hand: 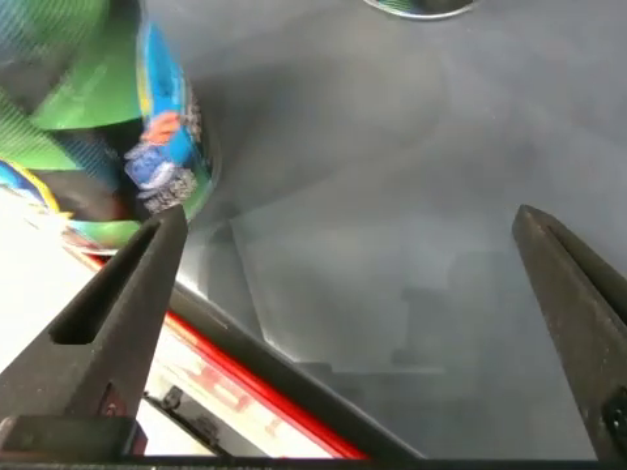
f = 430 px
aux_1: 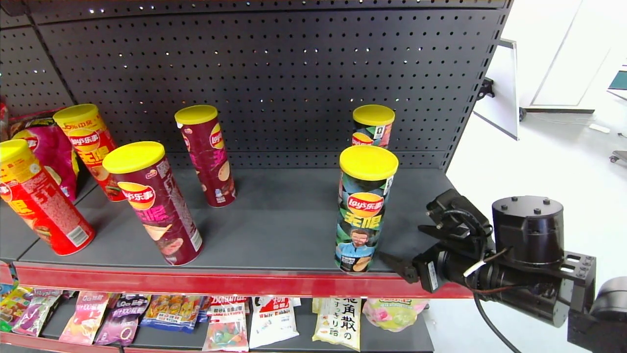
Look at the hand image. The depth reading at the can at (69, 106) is 79 mm.
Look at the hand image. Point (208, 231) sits 144 mm from the camera.
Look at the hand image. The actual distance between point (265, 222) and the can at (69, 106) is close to 75 mm.
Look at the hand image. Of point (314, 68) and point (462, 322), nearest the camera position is point (462, 322).
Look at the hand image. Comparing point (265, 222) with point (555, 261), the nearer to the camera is point (555, 261).
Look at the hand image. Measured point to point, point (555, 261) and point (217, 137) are 117 mm apart.
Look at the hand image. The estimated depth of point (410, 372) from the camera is 129 mm.
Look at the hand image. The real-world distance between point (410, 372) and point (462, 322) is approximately 24 mm.
